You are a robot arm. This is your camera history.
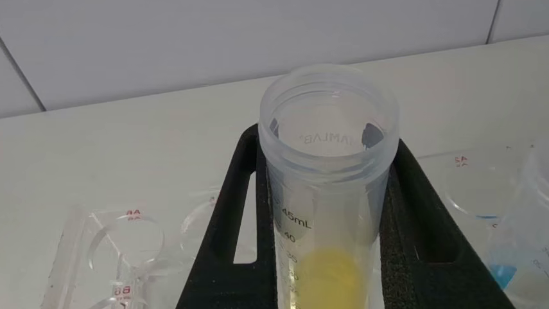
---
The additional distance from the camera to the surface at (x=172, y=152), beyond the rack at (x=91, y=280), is 66 mm.
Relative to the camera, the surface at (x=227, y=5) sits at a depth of 316 mm.
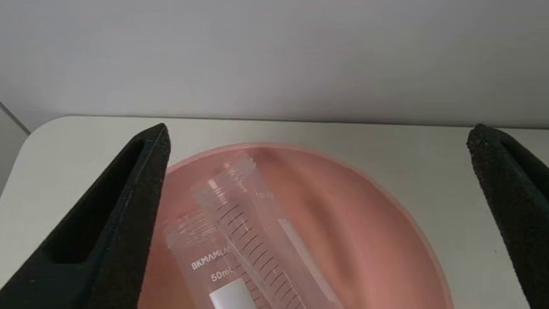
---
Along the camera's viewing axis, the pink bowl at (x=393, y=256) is 187 mm out.
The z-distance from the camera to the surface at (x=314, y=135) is 286 mm.
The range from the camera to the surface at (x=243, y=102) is 276 mm.
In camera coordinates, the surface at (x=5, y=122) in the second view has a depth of 304 mm.
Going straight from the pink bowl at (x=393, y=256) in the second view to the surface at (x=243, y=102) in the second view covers 142 mm.
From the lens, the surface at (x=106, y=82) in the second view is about 261 mm away.
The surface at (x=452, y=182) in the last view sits 266 mm from the camera.
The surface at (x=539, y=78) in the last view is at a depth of 247 mm.
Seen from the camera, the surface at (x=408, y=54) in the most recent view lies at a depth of 233 mm.
